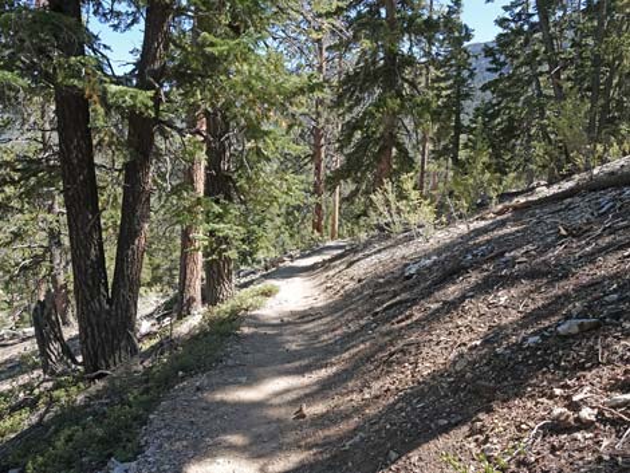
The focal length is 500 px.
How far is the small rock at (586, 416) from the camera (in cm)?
277.1
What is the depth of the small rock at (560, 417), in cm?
287.3
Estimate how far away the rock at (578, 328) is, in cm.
356.4
